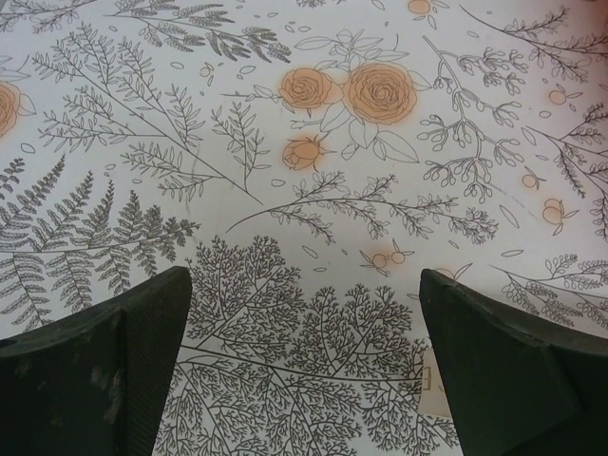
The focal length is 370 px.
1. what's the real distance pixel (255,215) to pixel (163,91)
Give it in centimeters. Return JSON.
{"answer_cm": 8.9}
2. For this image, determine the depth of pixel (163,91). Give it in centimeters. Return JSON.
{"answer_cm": 20.4}
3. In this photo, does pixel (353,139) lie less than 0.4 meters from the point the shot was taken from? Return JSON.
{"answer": true}
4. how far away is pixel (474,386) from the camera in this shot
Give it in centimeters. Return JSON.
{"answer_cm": 9.9}
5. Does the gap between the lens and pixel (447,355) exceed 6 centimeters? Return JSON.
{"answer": true}
